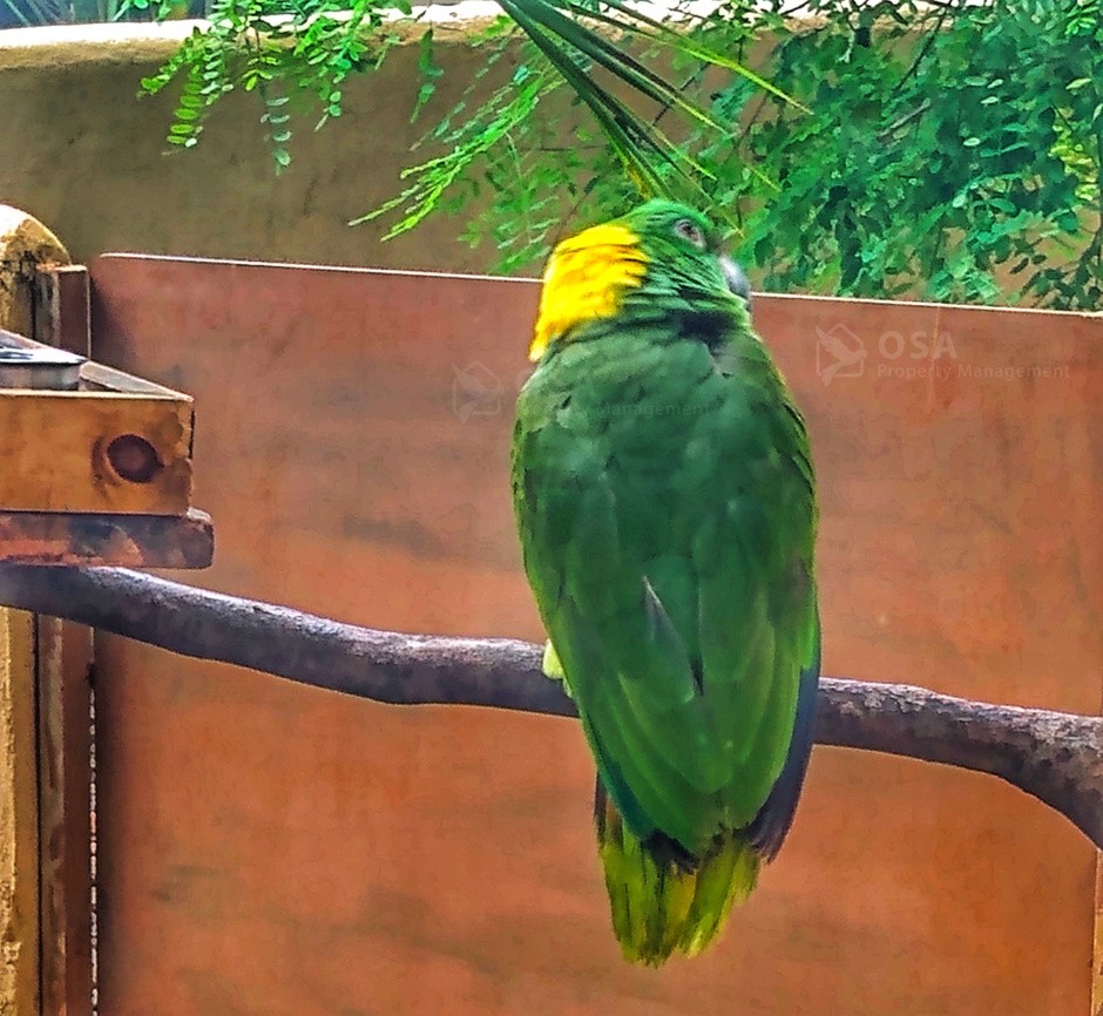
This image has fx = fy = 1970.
<question>How far from the camera would you say the green parrot at pixel (670, 564) is, in mm? A rough figure will do. Answer in a sentence.</question>
<answer>From the viewpoint of this photo, the green parrot at pixel (670, 564) is 875 mm away.</answer>
<question>What is the true 3D distance from the spot at pixel (736, 458) to the green parrot at pixel (670, 564), in mm? A rough figure will do. Answer in a sentence.</question>
<answer>The real-world distance between the spot at pixel (736, 458) and the green parrot at pixel (670, 564) is approximately 56 mm.</answer>
<question>Tell me the distance from the viewpoint to the spot at pixel (863, 181). Report lengths in mm. A rough figure will do. Answer in a sentence.</question>
<answer>The camera is separated from the spot at pixel (863, 181) by 1029 mm.</answer>
<question>Camera distance of the spot at pixel (893, 563), in mm? A rough figure will do. Answer in a sentence.</question>
<answer>The spot at pixel (893, 563) sits 967 mm from the camera.</answer>
